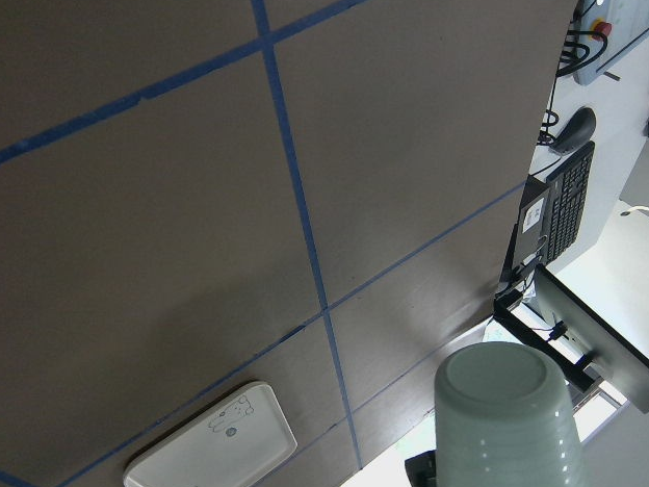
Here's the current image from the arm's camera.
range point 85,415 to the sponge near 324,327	not in frame
estimated depth of point 348,17	40.1 cm
